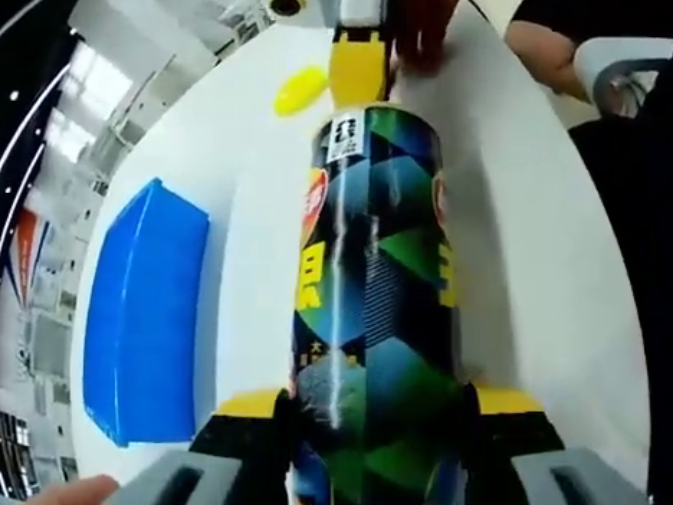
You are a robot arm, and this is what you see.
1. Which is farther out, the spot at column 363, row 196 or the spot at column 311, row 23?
Looks like the spot at column 311, row 23.
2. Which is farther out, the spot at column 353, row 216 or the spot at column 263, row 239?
Looks like the spot at column 263, row 239.
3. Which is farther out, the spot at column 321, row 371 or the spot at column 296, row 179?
Looks like the spot at column 296, row 179.
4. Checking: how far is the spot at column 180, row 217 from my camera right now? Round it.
Approximately 10 inches.
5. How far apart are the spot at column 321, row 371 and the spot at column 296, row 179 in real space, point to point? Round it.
Estimated: 7 inches.
